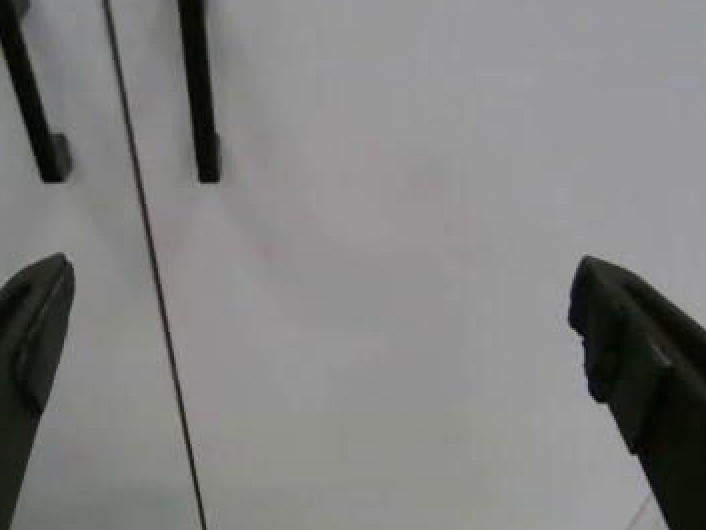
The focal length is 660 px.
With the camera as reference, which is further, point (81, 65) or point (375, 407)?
point (375, 407)

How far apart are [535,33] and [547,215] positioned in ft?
0.347

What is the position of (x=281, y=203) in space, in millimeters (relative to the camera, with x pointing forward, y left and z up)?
(363, 41, 34)

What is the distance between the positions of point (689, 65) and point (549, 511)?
372mm

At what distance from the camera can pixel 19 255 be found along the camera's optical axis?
36.5cm

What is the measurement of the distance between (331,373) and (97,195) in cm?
19.3

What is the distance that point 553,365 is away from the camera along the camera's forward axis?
0.451 m

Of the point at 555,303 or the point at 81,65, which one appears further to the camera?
the point at 555,303

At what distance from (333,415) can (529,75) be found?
0.261 m

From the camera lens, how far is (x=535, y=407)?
1.561 feet

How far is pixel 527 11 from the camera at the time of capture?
0.314m

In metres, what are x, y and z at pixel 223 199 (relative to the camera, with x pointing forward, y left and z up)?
(0.358, 0.073, 0.036)

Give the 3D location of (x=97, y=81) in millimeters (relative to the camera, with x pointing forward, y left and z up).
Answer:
(311, 127, 91)

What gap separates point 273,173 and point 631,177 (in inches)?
7.68

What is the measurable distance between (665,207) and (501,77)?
13.1cm

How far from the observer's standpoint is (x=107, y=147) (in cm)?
33.3

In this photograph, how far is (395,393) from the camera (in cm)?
45.7

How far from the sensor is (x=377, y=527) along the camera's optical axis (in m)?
0.547

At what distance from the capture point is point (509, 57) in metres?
0.326

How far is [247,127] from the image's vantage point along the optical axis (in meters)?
0.333
